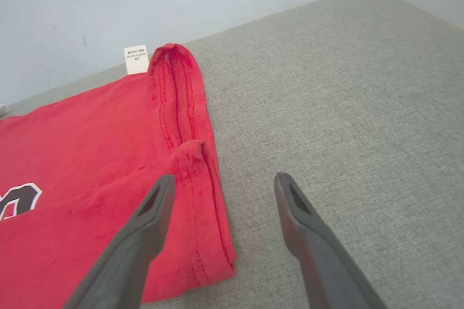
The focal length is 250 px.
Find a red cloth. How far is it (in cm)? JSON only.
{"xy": [76, 157], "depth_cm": 21.6}
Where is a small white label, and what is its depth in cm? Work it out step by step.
Position in the image: (136, 52)
Endpoints: (134, 46), (138, 73)
Apparent size = √((138 - 134)² + (73 - 46)²) = 27 px
True size ≈ 3.0 cm
Depth = focal length × true size / apparent size = 250 × 3.0 / 27 = 27.8 cm
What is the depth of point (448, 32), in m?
0.25
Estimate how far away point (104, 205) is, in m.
0.17
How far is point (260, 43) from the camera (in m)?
0.28
